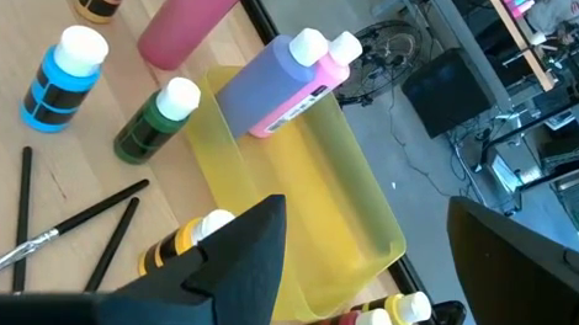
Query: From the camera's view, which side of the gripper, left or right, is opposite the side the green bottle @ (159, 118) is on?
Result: Right
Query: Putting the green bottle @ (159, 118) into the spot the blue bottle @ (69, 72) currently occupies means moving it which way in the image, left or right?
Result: Left
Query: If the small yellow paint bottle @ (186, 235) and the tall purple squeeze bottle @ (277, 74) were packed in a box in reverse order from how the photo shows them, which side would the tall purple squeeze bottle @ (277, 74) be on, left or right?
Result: Left
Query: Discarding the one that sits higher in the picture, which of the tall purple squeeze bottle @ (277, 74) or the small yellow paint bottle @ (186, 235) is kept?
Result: The small yellow paint bottle
